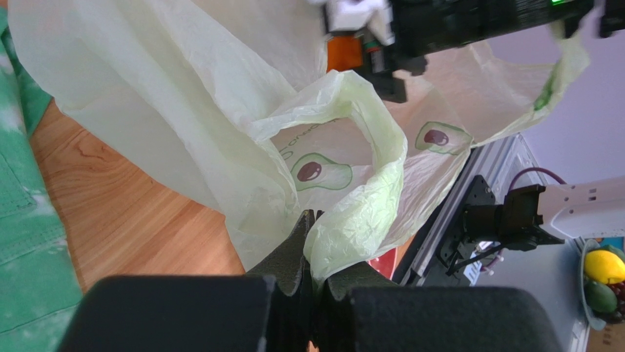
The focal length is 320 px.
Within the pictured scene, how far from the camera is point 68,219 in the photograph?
10.57 inches

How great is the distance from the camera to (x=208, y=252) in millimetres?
328

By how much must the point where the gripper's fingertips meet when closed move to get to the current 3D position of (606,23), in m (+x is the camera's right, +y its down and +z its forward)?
(0.160, -0.104, 0.024)

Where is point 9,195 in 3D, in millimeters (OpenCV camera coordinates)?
(-230, 13, 235)

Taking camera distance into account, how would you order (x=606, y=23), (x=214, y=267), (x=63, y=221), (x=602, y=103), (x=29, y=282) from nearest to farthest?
(x=606, y=23)
(x=29, y=282)
(x=63, y=221)
(x=214, y=267)
(x=602, y=103)

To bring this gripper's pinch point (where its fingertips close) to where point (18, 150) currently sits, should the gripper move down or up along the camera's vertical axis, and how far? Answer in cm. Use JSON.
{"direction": "up", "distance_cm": 4.0}

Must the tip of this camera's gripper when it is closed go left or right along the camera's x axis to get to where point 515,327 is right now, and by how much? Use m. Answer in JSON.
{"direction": "right", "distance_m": 0.020}

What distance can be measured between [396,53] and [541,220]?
348mm

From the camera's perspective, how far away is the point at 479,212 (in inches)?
21.11

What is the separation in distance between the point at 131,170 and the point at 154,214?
0.151 feet

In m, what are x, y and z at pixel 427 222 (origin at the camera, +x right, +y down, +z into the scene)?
(0.187, 0.074, 0.535)

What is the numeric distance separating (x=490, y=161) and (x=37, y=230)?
0.705m

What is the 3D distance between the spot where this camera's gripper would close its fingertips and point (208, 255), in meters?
0.218

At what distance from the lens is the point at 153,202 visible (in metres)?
0.305

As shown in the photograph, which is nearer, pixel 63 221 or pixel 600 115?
pixel 63 221

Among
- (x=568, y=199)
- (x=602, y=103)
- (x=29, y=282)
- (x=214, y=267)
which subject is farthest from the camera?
(x=602, y=103)

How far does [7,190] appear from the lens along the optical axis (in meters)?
0.234

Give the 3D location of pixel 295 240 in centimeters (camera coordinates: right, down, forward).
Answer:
(-0.7, 2.0, 10.4)

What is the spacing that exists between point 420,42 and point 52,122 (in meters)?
0.312

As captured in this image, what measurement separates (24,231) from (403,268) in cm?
44.4

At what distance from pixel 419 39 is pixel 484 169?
48.2 cm

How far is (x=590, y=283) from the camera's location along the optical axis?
808 millimetres

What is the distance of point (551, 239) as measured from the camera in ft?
1.433

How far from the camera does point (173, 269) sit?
1.010ft

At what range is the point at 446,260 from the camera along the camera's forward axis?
52.2cm

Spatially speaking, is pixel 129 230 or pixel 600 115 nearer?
pixel 129 230
